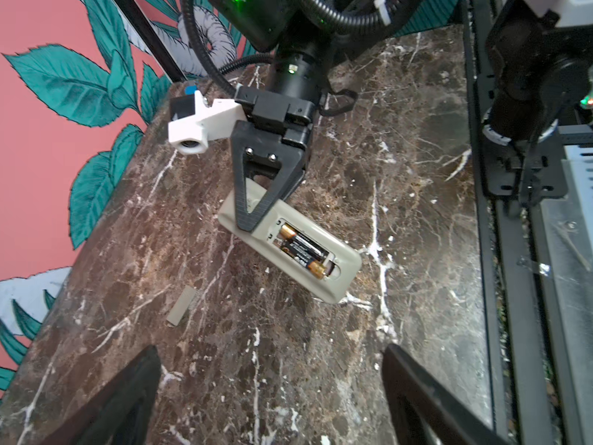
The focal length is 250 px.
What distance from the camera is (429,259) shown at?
0.324 m

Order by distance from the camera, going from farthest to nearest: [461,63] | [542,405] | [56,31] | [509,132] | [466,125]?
[56,31] > [461,63] > [466,125] > [509,132] > [542,405]

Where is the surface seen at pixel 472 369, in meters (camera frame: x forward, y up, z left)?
(0.273, -0.136, -0.172)

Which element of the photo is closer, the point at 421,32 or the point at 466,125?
the point at 466,125

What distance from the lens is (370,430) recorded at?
0.271 metres

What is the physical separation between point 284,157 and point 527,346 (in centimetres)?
29.0

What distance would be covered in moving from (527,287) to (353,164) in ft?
0.802

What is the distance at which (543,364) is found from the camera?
263 mm

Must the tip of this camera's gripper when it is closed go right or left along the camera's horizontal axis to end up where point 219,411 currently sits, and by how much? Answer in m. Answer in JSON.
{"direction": "left", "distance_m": 0.086}

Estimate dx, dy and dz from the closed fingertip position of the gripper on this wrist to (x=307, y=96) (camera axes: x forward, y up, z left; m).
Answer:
(0.120, 0.150, -0.020)

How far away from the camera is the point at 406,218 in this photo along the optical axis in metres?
0.352

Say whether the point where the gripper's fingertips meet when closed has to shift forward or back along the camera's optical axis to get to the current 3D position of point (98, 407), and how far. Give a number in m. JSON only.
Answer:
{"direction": "back", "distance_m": 0.034}

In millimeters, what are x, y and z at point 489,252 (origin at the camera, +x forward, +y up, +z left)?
(312, -31, -217)

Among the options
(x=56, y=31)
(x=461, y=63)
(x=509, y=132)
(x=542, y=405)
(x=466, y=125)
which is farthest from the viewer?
(x=56, y=31)

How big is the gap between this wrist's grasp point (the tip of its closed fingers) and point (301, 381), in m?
0.245

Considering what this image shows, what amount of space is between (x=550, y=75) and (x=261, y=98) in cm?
25.0

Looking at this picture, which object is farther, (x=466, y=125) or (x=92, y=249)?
(x=92, y=249)

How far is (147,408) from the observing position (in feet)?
0.270

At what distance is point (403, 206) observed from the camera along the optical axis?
36.0cm

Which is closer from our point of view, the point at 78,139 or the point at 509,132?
the point at 509,132

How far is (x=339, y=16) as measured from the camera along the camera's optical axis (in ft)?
0.602

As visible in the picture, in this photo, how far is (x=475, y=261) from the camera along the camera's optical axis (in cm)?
31.1

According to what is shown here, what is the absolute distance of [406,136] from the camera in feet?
1.327

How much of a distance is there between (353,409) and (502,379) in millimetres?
143

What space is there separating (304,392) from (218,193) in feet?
1.080

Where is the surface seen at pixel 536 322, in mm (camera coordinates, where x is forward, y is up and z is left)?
(277, -92, -233)

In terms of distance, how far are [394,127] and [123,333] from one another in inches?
21.55
